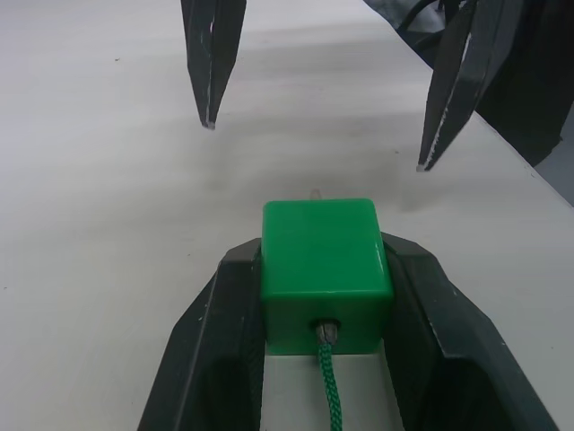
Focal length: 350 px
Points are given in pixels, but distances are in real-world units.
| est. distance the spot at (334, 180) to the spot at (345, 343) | 6.5 cm |
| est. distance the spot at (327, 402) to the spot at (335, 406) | 0.5 cm |
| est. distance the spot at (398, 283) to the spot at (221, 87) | 7.8 cm |
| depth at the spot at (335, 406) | 7.6 cm |
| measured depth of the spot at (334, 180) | 13.2 cm |
